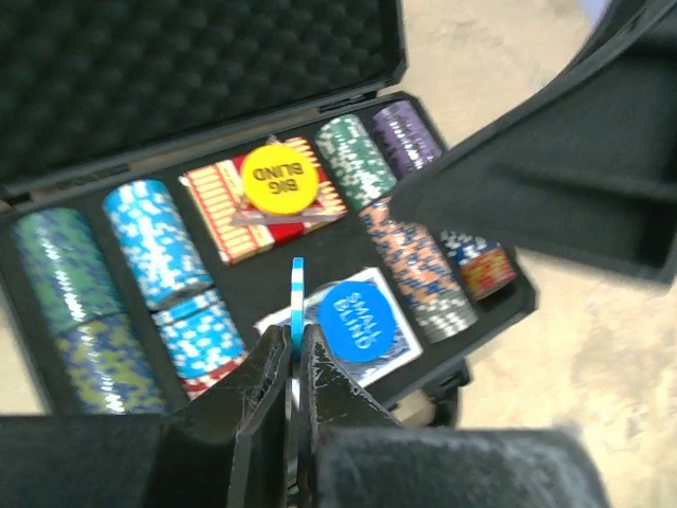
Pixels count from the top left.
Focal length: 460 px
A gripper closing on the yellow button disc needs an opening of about 4.9 cm.
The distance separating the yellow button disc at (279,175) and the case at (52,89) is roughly 14.5 cm.
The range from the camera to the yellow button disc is 29.2 cm.
